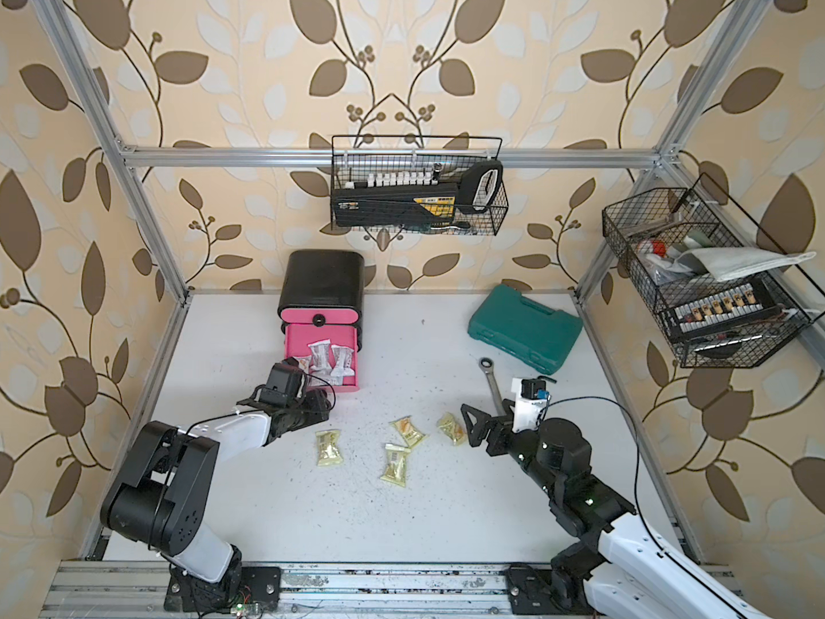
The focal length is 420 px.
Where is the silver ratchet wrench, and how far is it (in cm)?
(486, 364), 106.4 cm
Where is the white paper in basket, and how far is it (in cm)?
(730, 262), 63.8 cm
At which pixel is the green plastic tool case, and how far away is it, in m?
(542, 335), 1.092 m
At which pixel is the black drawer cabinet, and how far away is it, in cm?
(328, 286), 101.3 cm
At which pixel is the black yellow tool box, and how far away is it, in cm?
(415, 204), 84.0 cm
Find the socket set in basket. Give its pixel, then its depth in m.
(753, 300), 0.659 m
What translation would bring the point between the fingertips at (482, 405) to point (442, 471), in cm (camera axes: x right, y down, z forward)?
-5.9, 15.5, 8.8
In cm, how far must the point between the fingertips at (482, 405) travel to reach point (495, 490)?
20.1
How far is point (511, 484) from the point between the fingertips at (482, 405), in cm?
21.0
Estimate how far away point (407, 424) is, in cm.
94.6
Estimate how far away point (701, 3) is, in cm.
73.6
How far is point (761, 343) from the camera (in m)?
0.655
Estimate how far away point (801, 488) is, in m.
0.657
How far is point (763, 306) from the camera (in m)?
0.643
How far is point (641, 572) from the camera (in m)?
0.522
